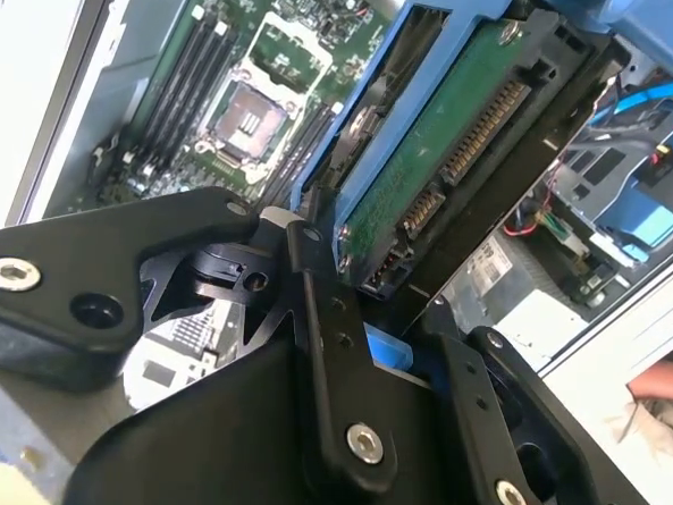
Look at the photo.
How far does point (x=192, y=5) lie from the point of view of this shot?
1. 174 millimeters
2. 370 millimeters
2. 370 millimeters

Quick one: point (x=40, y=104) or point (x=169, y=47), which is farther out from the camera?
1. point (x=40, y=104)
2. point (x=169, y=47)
2. point (x=169, y=47)

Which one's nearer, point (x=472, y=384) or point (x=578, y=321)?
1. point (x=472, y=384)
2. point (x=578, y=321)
1. point (x=472, y=384)

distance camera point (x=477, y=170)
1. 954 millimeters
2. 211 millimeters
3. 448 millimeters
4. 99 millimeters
4. 99 millimeters

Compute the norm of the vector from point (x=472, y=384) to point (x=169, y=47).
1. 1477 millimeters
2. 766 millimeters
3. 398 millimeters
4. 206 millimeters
3. 398 millimeters

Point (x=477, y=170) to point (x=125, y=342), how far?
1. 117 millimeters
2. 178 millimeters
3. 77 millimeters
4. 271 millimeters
3. 77 millimeters

